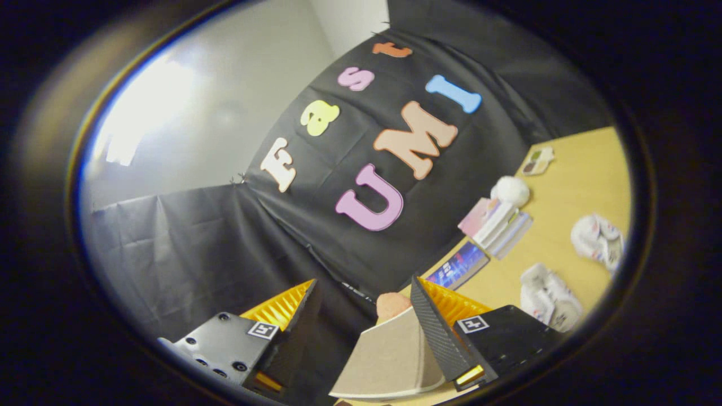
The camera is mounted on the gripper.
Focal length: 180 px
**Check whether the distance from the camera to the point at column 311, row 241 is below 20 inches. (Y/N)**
N

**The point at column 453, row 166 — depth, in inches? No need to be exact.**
Approx. 32 inches

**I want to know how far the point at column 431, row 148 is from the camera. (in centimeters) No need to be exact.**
Approx. 82 centimeters

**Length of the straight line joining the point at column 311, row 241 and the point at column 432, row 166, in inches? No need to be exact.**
Approx. 33 inches

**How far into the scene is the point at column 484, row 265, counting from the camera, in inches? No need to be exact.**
Approx. 18 inches

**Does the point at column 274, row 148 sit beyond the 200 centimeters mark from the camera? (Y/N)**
N

